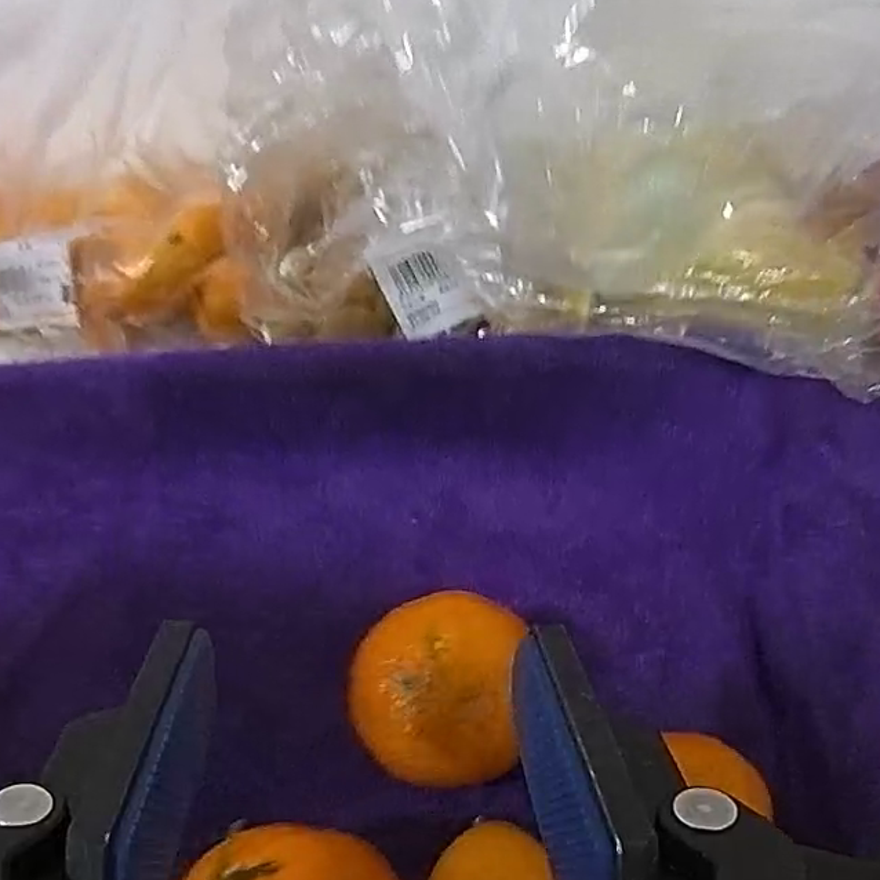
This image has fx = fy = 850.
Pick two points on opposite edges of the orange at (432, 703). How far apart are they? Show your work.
Physical size ≈ 4.1 cm
Edge pixels: (427, 786), (440, 593)
Apparent size = sqrt((440 - 427)^2 + (786 - 593)^2) = 193 px
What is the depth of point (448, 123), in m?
0.214
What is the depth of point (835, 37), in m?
0.148
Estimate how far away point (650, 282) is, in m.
0.219
